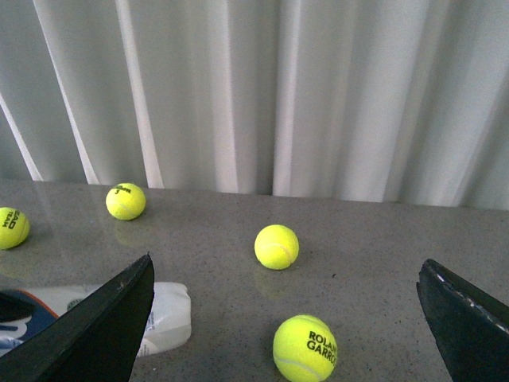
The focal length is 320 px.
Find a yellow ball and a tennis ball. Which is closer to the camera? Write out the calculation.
Yellow ball: at (126, 200), depth ~ 57.1 cm
Tennis ball: at (305, 353), depth ~ 30.3 cm
Depths: 30.3 < 57.1
Closer to the camera: tennis ball
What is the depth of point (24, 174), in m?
0.761
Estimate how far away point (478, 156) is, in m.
0.610
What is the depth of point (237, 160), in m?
0.655
